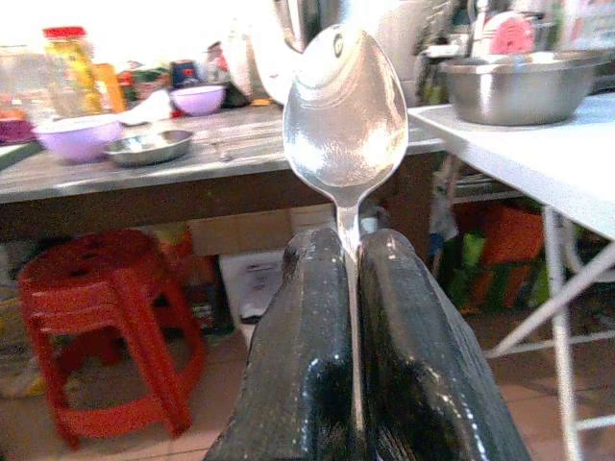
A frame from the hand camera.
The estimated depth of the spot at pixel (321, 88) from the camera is 12.3 centimeters.
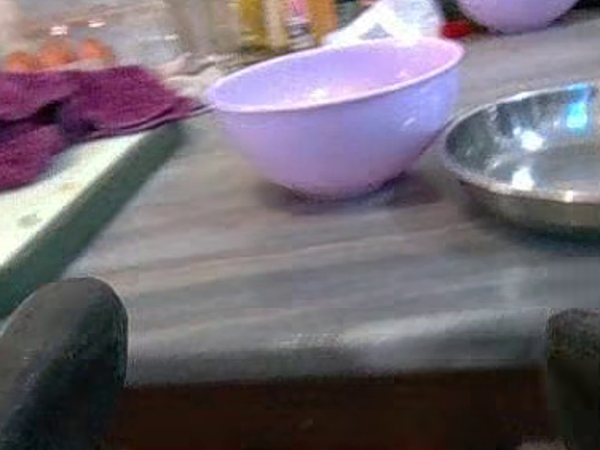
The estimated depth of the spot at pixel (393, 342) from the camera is 24.1 centimeters.
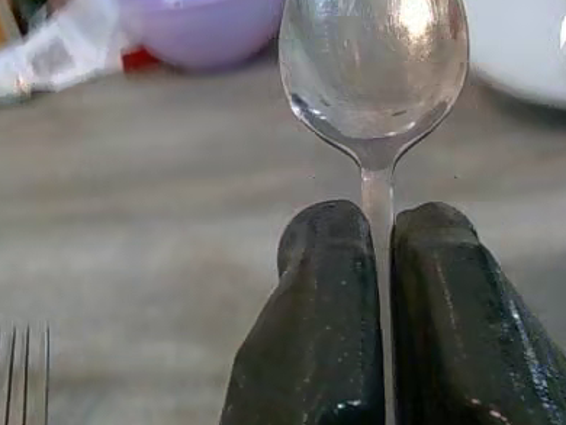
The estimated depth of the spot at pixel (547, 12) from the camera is 27.6 centimeters.
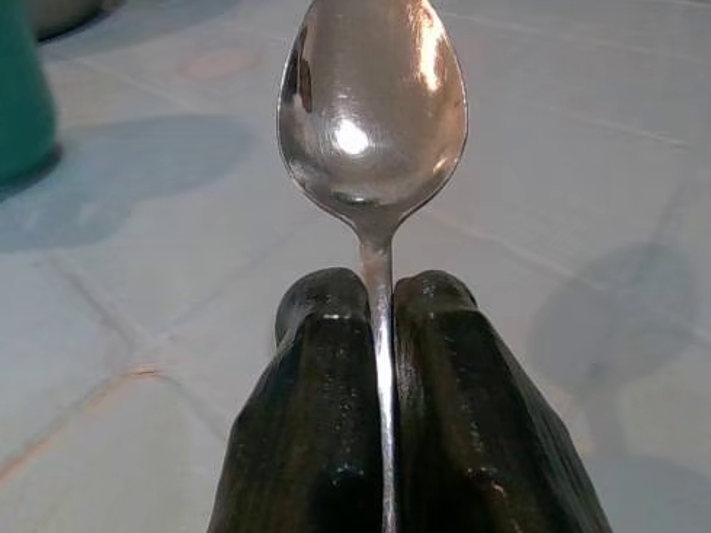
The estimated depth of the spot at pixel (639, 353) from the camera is 15.6 centimeters.
